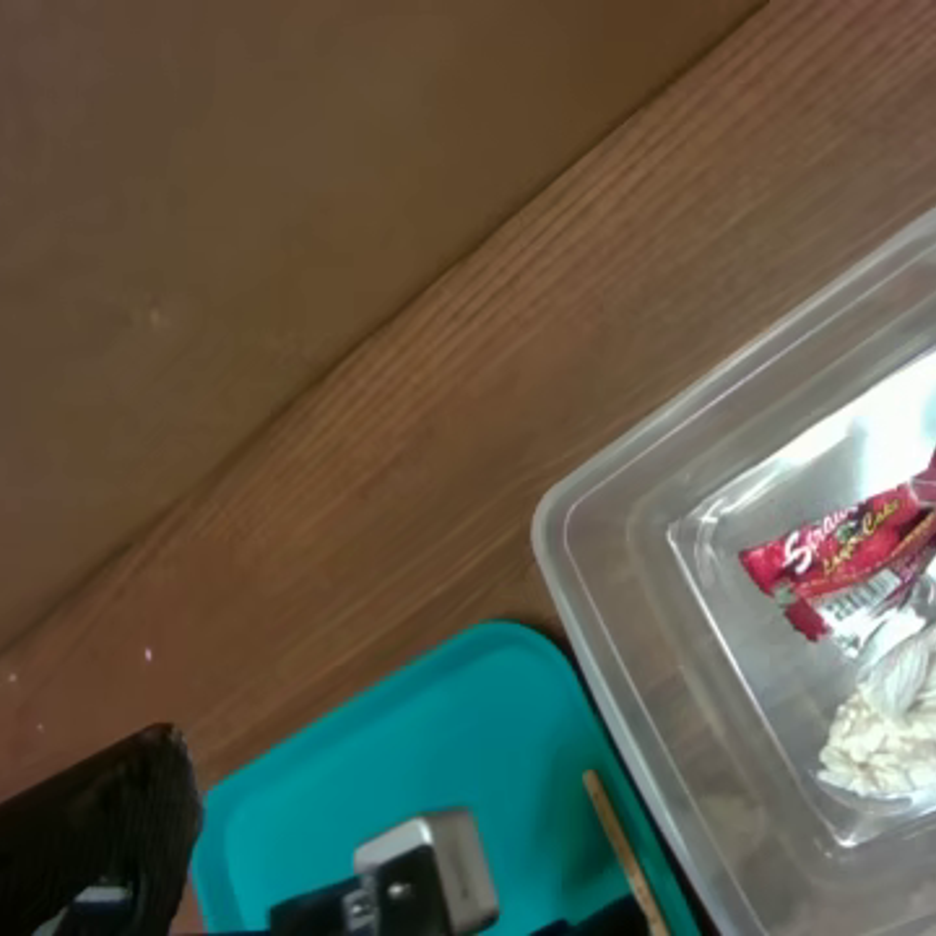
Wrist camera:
Query: In which lateral direction, left or right, does the teal tray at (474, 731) sit relative to the gripper? Tell me briefly.
Result: Hmm, left.
Query: Let me know the depth of the teal tray. Tell me briefly.
Result: It's about 44.3 cm away.
